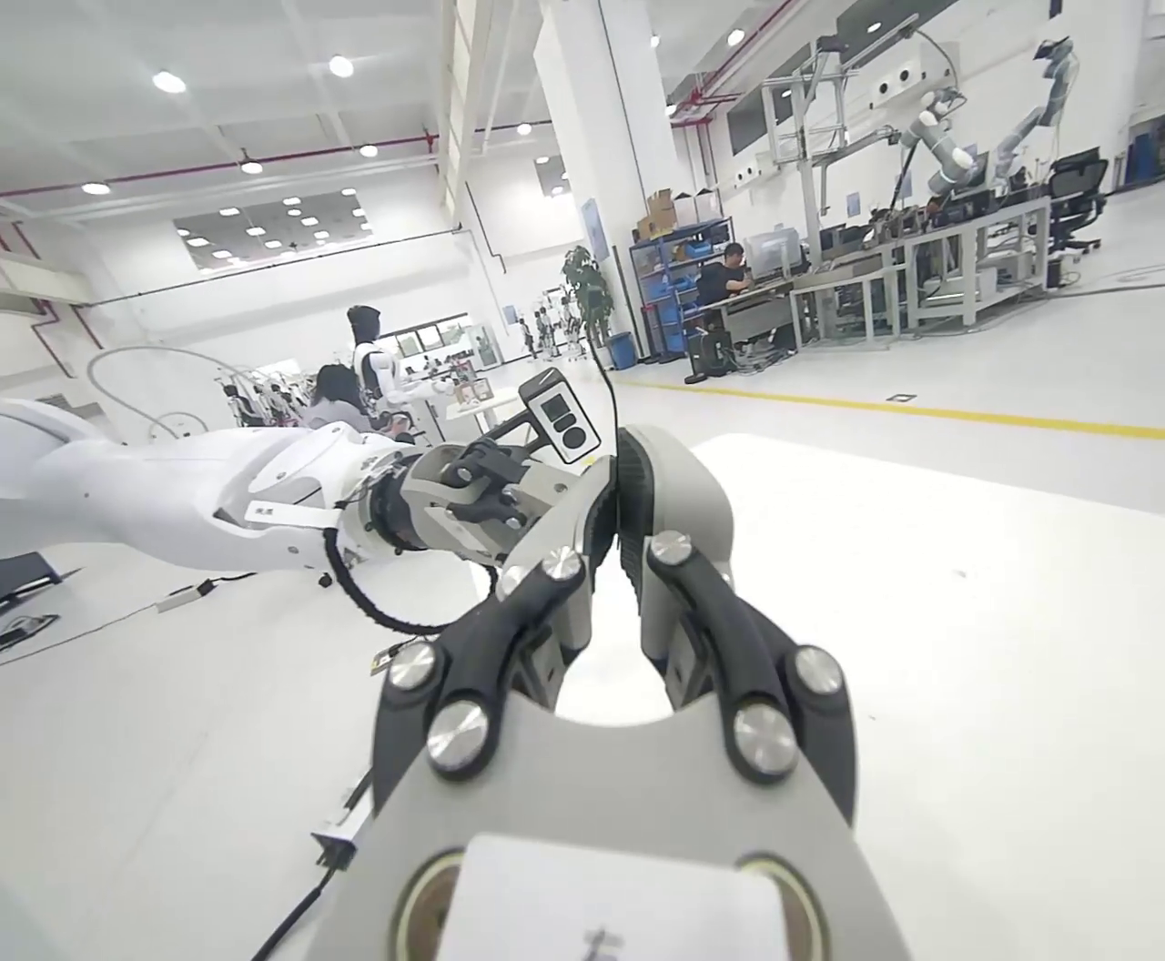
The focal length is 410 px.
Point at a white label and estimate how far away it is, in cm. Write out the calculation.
Pixel: (523, 899)
Endpoints: (453, 897), (779, 897)
Span in pixels = 779 - 453 = 326 px
Real span ≈ 3.5 cm
Depth = focal length · real span / span in pixels = 410 · 3.5 / 326 = 4.4 cm
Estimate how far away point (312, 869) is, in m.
0.929
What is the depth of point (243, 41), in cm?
381.3
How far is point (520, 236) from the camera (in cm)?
643.2
